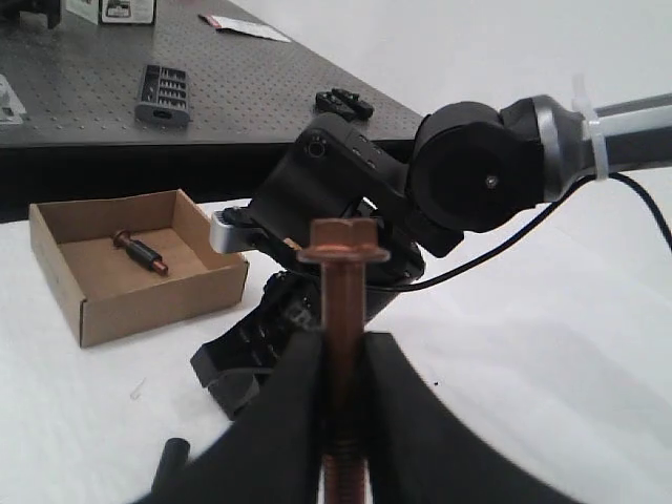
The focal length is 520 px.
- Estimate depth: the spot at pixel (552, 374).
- 54 cm
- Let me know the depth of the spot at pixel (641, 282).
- 79 cm
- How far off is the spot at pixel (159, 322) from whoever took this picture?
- 45 cm
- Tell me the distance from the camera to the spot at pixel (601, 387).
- 55 cm
